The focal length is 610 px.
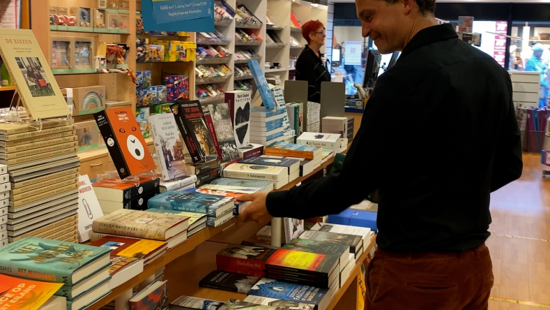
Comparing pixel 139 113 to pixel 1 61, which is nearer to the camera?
pixel 1 61

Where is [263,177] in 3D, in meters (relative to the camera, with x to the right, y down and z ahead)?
(-0.05, 0.10, 2.58)

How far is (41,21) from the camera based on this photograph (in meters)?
4.57

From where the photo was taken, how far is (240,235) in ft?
10.3

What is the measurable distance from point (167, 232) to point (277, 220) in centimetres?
116

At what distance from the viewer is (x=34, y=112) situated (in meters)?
1.72

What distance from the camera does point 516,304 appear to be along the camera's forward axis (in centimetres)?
429

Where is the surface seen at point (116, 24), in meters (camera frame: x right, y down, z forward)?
(-1.38, -1.14, 5.29)

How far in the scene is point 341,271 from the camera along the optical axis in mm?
2635

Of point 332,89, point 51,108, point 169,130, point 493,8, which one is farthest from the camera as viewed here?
point 493,8

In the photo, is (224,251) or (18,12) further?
(18,12)

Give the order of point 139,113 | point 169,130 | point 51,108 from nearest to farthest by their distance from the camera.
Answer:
point 51,108, point 169,130, point 139,113

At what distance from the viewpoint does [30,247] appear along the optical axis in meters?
1.54

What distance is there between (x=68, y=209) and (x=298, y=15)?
8.79 metres

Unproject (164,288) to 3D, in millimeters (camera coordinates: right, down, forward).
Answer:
(-333, 398, 1836)

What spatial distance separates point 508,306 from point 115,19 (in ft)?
12.7

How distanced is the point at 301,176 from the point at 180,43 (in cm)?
368

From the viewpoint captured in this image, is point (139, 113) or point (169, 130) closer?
point (169, 130)

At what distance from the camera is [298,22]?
983 cm

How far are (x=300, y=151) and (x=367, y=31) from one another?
137 centimetres

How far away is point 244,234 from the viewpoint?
3.17 m

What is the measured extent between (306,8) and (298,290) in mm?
8370

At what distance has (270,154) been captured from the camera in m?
3.10
